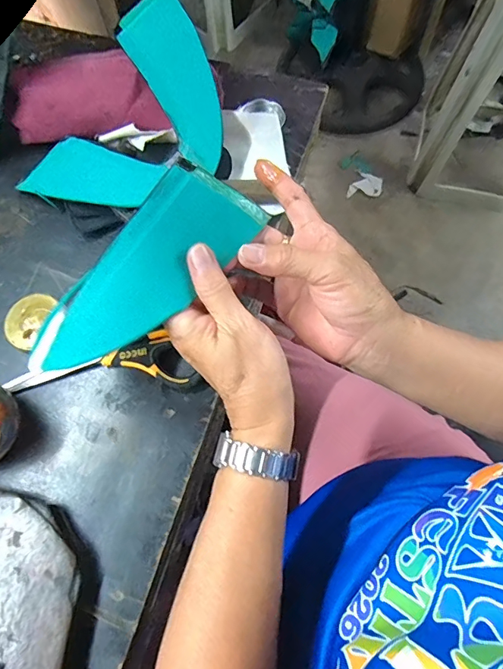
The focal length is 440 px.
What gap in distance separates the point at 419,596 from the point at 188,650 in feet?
0.417

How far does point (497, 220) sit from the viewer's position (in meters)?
1.234

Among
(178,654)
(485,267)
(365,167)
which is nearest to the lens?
(178,654)

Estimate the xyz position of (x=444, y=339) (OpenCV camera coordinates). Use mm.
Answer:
(136, 3, 309)

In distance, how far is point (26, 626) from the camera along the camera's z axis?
0.312m

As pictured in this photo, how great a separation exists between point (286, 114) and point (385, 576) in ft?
1.476

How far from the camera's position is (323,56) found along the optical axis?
1322 mm

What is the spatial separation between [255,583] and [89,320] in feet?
0.598

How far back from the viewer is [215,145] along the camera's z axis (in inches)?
16.64

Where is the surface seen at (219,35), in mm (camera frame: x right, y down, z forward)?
(-112, -1053, 1524)

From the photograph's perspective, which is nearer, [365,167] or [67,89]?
[67,89]

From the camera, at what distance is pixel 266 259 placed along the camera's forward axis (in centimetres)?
28.1

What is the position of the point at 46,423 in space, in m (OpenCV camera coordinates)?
(-0.175, 0.076, 0.378)

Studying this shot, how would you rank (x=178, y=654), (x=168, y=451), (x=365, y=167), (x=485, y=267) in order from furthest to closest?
(x=365, y=167), (x=485, y=267), (x=168, y=451), (x=178, y=654)

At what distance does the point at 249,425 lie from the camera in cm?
27.5

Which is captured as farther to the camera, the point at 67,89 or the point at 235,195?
the point at 67,89

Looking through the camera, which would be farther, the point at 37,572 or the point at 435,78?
the point at 435,78

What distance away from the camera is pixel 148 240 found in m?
0.269

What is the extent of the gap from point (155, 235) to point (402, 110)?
1.409 metres

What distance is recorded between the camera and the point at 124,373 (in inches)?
15.30

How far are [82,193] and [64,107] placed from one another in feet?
0.301

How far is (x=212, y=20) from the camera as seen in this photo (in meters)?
1.492

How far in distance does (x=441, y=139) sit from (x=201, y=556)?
4.144ft
